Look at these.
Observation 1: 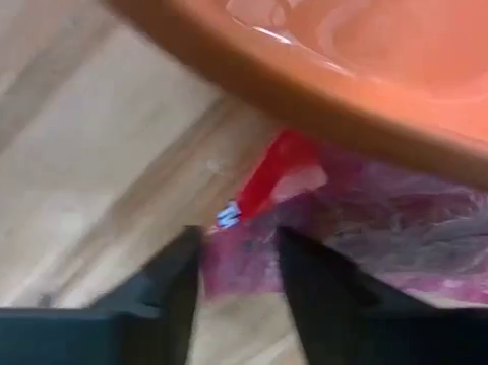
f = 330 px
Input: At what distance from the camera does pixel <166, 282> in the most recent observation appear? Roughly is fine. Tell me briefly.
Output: Estimated at 7cm.
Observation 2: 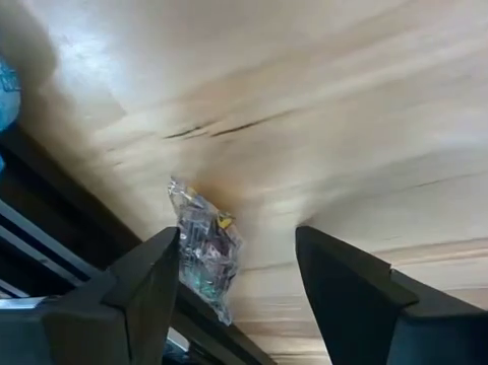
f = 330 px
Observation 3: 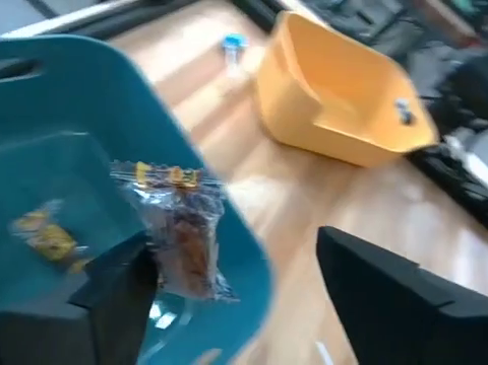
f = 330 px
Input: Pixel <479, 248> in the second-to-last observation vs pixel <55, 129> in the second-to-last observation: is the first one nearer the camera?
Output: No
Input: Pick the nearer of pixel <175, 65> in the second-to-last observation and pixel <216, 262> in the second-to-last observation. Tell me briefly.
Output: Pixel <175, 65> in the second-to-last observation.
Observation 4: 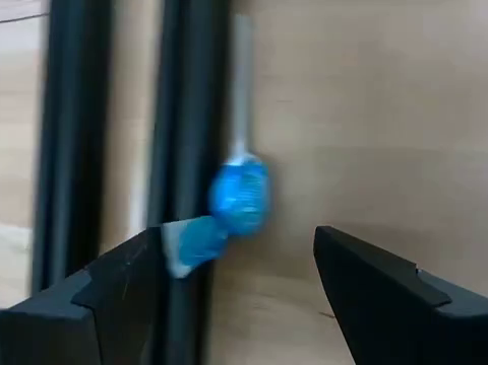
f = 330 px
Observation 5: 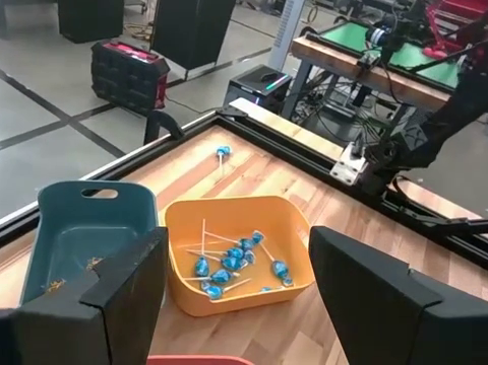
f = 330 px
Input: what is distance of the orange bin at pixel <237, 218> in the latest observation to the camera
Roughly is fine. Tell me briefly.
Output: 50cm, roughly.
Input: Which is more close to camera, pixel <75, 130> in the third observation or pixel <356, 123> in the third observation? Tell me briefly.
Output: Pixel <75, 130> in the third observation, I think.
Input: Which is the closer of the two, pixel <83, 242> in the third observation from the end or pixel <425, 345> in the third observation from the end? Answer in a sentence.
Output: It's pixel <425, 345> in the third observation from the end.
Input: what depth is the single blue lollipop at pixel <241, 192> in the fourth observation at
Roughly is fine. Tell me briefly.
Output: About 11cm.
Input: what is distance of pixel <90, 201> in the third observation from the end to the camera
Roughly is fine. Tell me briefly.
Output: 23cm, roughly.
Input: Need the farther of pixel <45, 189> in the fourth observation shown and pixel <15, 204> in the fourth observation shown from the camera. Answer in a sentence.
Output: Pixel <15, 204> in the fourth observation shown is the more distant one.
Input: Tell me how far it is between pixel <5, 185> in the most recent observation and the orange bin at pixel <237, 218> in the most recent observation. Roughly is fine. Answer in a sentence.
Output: I get 156cm.
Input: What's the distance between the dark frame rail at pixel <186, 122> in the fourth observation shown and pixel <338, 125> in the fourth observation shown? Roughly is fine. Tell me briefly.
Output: About 5cm, straight-line.
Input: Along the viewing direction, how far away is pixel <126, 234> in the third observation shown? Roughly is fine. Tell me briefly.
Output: 23cm from the camera.
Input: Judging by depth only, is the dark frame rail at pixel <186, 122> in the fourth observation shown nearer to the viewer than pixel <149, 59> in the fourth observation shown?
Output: Yes
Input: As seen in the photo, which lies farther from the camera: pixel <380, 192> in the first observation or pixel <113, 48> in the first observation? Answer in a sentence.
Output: Pixel <380, 192> in the first observation is the farther one.
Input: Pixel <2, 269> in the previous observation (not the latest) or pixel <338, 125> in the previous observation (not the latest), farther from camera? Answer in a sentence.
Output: Pixel <2, 269> in the previous observation (not the latest) is deeper.
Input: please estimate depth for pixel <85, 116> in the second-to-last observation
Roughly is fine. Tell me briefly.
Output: 13cm from the camera.
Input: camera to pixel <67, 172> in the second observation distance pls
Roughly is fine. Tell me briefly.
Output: Depth: 10cm.
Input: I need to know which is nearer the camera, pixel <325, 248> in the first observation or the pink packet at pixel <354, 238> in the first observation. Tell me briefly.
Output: Pixel <325, 248> in the first observation, it seems.
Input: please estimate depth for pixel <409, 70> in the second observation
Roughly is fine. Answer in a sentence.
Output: That's 7cm.
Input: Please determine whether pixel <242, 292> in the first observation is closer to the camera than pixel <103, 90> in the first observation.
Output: No
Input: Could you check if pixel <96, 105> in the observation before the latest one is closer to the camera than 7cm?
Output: No
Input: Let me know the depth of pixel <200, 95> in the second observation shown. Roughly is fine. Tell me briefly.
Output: Depth: 8cm.
